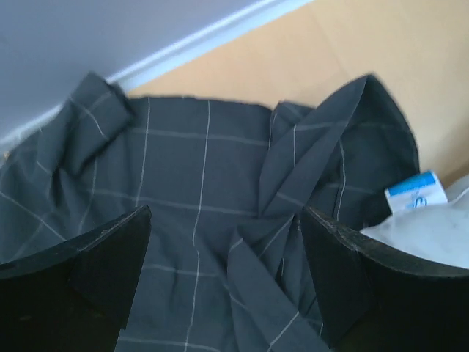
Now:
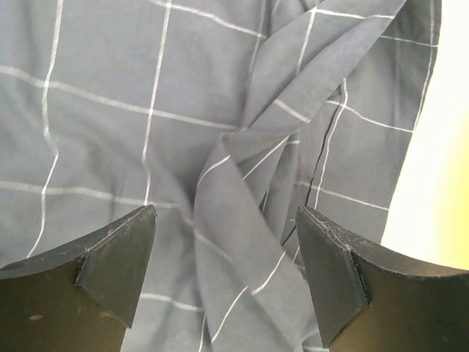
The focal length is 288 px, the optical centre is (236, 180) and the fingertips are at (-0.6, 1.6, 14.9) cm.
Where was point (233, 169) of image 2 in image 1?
[246, 248]
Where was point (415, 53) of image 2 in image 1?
[399, 136]
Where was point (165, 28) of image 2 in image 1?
[205, 151]
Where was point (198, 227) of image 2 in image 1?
[231, 291]
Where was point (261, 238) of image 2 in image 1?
[275, 301]
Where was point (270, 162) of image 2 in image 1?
[279, 240]
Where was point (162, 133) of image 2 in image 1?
[206, 222]
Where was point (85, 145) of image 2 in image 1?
[159, 235]
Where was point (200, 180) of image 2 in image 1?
[228, 255]
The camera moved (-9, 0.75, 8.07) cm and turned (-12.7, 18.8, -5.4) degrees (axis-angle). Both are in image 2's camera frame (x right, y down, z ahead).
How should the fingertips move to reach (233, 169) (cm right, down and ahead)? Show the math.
Match in image 1: (246, 248)
Lens distortion: small
Without the rotation = (246, 248) rotated by (12.7, -18.8, 5.4) degrees = (146, 180)
Disparity in x = 146 - 233 = -87 px
Pixels from centre = 146 - 236 = -90 px
Depth = (focal length · move right - pixels from centre · move ahead) / disparity = (288 · (-9) - (-90) · 8.07) / (-87) = (-2592 - (-726.3)) / (-87) = -1865.7 / (-87) = 21.4 cm
Right of the camera = (x - centre x) · depth / focal length = (233 - 236) · 21.4 / 288 = -0.2 cm
Down from the camera = (y - centre y) · depth / focal length = (169 - 180) · 21.4 / 288 = -0.8 cm
Offset = (right, down, depth) - fingertips = (-0.2, -0.8, 21.4) - (-0.6, 1.6, 14.9) = (0.4, -2.4, 6.5) cm
Would closing now pinch that exact spot? no
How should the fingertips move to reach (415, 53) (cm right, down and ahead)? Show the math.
Match in image 1: (399, 136)
Lens distortion: small
Without the rotation = (399, 136) rotated by (12.7, -18.8, 5.4) degrees = (301, 87)
Disparity in x = 301 - 415 = -114 px
Pixels from centre = 301 - 236 = 65 px
Depth = (focal length · move right - pixels from centre · move ahead) / disparity = (288 · (-9) - 65 · 8.07) / (-114) = (-2592 - 524.55) / (-114) = -3116.55 / (-114) = 27.3 cm
Right of the camera ≈ 17.2 cm
Down from the camera ≈ -12.2 cm
Offset = (right, down, depth) - fingertips = (17.2, -12.2, 27.3) - (-0.6, 1.6, 14.9) = (17.8, -13.8, 12.4) cm
Would closing now pinch that exact spot? no
